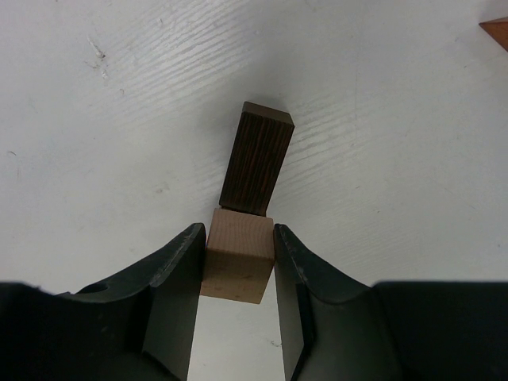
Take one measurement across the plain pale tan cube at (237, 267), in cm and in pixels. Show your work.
Actual size: about 4.2 cm
Endpoints: (233, 299), (246, 213)
Size in pixels = sqrt((246 - 233)^2 + (299 - 213)^2) = 87 px
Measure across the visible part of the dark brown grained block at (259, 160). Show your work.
Actual size: about 2.8 cm
Endpoints: (232, 154), (280, 166)
Size in pixels = sqrt((280 - 232)^2 + (166 - 154)^2) = 49 px
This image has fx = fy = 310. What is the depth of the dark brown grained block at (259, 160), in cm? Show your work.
Distance from the camera = focal length * actual size / size in pixels = 310 * 2.8 / 49 = 17.7 cm
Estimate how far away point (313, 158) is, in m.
0.20
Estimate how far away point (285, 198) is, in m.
0.22
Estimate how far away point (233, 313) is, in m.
0.27
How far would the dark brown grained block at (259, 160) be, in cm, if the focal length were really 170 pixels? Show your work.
Distance from the camera = focal length * actual size / size in pixels = 170 * 2.8 / 49 = 9.7 cm
